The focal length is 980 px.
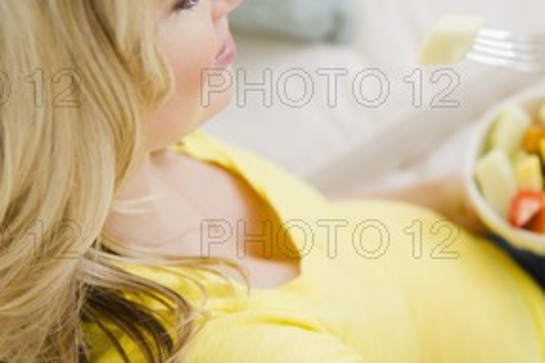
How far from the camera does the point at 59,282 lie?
0.61 meters

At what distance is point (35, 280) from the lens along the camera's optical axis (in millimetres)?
612

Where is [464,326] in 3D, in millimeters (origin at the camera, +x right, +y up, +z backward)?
(162, -123, -823)

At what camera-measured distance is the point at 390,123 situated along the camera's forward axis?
3.60 ft

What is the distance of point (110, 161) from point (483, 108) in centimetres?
64

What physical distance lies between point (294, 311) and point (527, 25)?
1.82 feet

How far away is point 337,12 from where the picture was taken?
3.75 ft

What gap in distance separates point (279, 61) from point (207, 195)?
362mm

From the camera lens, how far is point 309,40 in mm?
1144

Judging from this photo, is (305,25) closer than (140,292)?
No

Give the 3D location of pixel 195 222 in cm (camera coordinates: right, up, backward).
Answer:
(-6, -3, -78)

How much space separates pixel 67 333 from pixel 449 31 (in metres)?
0.37

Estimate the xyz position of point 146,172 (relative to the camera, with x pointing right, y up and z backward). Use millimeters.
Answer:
(-91, 7, -731)

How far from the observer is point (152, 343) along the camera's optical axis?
647mm

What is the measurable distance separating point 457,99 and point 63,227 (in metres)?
0.61

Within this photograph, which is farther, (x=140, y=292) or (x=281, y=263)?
(x=281, y=263)

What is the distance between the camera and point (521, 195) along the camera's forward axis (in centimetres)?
86

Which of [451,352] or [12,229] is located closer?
[12,229]

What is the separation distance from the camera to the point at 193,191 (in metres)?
0.80

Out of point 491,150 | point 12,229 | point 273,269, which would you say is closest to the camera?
point 12,229

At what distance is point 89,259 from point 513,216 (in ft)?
1.29

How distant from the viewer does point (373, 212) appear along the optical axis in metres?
0.91

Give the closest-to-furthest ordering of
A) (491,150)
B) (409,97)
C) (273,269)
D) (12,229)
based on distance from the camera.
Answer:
(12,229) → (273,269) → (491,150) → (409,97)
